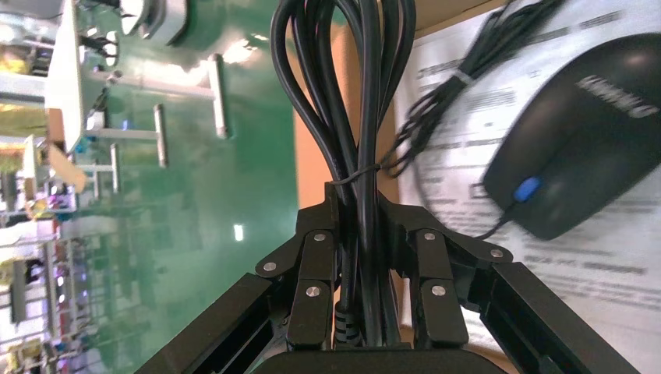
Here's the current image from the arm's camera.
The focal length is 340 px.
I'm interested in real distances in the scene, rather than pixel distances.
[INFO] distance between pixel 281,146 and pixel 267,69: 1.3 feet
[INFO] distance between pixel 151,109 and pixel 63,106: 3.2 feet
[INFO] distance between pixel 35,90 and pixel 132,274: 7.6 feet
[INFO] sensor-to-pixel 281,146 distance: 5.4 feet
[INFO] camera depth of pixel 63,106: 5.4 feet
[INFO] distance camera to pixel 151,109: 8.5 feet
